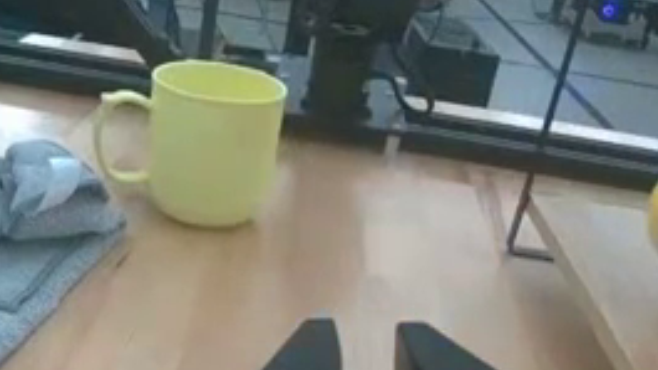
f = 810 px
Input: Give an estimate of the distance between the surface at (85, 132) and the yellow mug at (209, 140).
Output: 196 mm
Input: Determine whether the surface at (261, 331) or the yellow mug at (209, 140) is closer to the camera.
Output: the surface at (261, 331)
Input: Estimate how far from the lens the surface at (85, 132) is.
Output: 640 mm
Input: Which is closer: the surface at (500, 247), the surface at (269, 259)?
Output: the surface at (269, 259)
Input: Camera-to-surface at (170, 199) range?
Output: 511 mm
